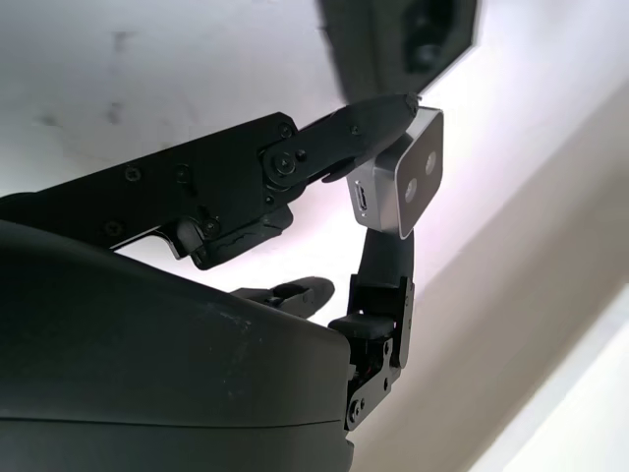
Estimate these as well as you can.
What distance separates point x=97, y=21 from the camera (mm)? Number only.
141

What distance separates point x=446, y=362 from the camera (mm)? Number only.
904

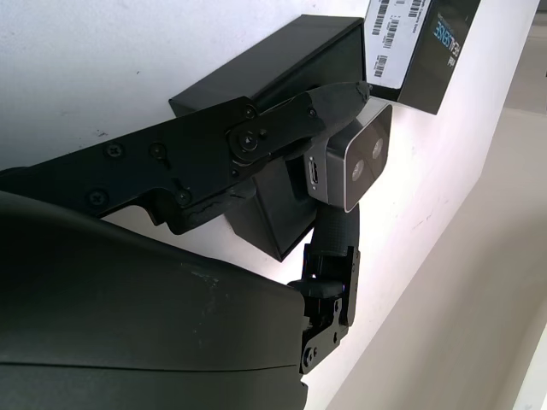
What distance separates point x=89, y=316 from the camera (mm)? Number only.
55

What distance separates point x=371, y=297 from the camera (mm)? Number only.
559

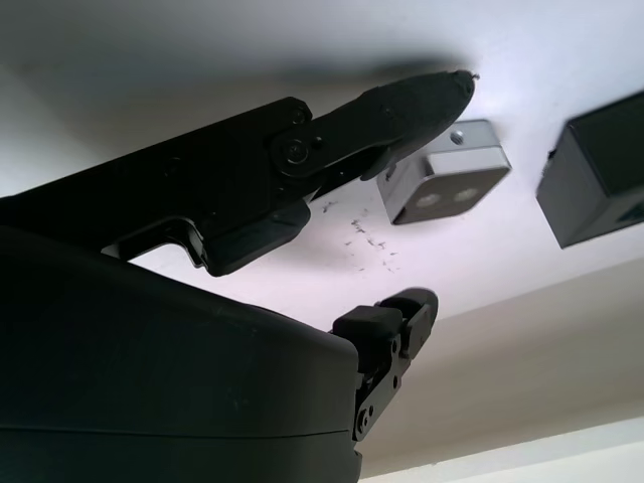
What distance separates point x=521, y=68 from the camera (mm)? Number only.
136

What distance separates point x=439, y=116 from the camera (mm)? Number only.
104

